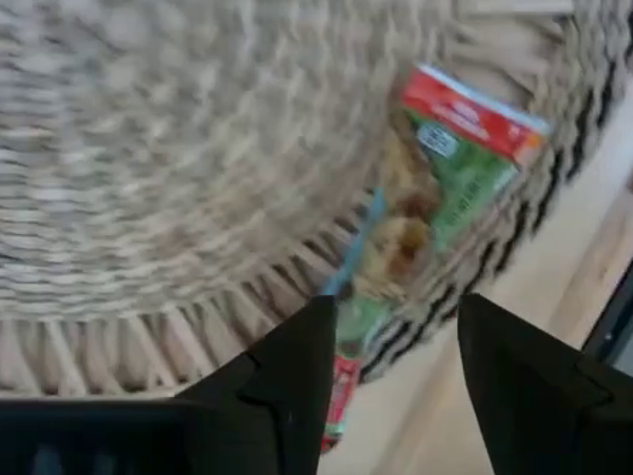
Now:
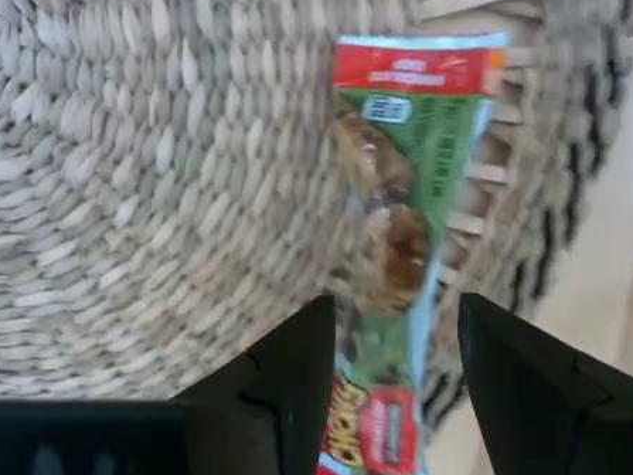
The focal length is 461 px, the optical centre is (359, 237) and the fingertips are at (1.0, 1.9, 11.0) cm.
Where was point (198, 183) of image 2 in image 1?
[234, 117]
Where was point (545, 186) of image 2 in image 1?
[529, 182]
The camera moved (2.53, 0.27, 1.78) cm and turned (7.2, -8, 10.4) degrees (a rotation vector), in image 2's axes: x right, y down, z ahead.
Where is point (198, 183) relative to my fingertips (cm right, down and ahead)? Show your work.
Match in image 1: (234, 117)
Lens distortion: small
Corrected for the turn = (234, 117) rotated by (-7.2, 8, -10.4) degrees = (289, 197)
Parallax in x = 289 − 198 = 91 px
Pixels from centre = 289 − 359 = -70 px
Depth = (focal length × move right − pixels from centre × move ahead) ÷ parallax = (461 × 2.53 − (-70) × 1.78) ÷ 91 = (1166.33 − (-124.6)) ÷ 91 = 1290.93 ÷ 91 = 14.2 cm
Right of the camera = (x − centre x) × depth ÷ focal length = (198 − 359) × 14.2 ÷ 461 = -5.0 cm
Down from the camera = (y − centre y) × depth ÷ focal length = (183 − 237) × 14.2 ÷ 461 = -1.7 cm
From the fingertips = (right, down, depth) − fingertips = (-5.0, -1.7, 14.2) − (1.0, 1.9, 11.0) = (-6.0, -3.6, 3.2) cm
Is that point where the fingertips would close? no
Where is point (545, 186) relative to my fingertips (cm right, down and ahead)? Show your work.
Match in image 1: (529, 182)
Lens distortion: small
Corrected for the turn = (529, 182) rotated by (-7.2, 8, -10.4) degrees = (595, 201)
Parallax in x = 595 − 545 = 50 px
Pixels from centre = 595 − 359 = 236 px
Depth = (focal length × move right − pixels from centre × move ahead) ÷ parallax = (461 × 2.53 − 236 × 1.78) ÷ 50 = (1166.33 − 420.08) ÷ 50 = 746.25 ÷ 50 = 14.9 cm
Right of the camera = (x − centre x) × depth ÷ focal length = (545 − 359) × 14.9 ÷ 461 = 6.0 cm
Down from the camera = (y − centre y) × depth ÷ focal length = (186 − 237) × 14.9 ÷ 461 = -1.6 cm
From the fingertips = (right, down, depth) − fingertips = (6.0, -1.6, 14.9) − (1.0, 1.9, 11.0) = (5.0, -3.5, 3.9) cm
Is that point where the fingertips would close? no
